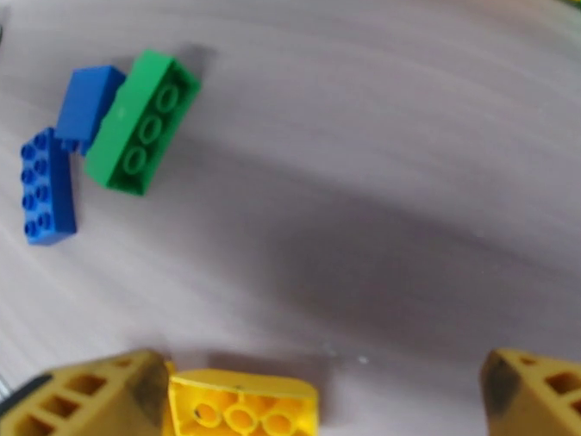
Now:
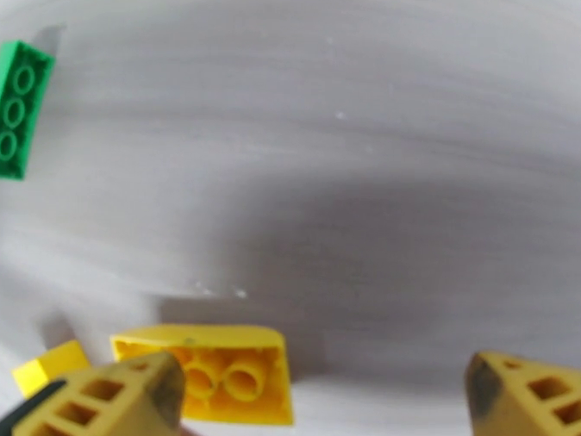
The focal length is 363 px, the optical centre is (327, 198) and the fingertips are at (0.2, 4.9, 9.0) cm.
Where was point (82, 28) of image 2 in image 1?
[232, 59]
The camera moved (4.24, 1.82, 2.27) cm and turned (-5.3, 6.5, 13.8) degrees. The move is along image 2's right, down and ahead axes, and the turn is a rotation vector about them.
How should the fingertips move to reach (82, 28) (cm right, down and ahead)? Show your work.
Match in image 1: (232, 59)
Lens distortion: too large to triangulate
Depth ≈ 12.8 cm
Right of the camera ≈ -12.1 cm
Down from the camera ≈ -8.3 cm
Offset = (right, down, depth) - fingertips = (-12.1, -8.3, 12.8) - (0.2, 4.9, 9.0) = (-12.3, -13.2, 3.8) cm
Is that point where the fingertips would close? no
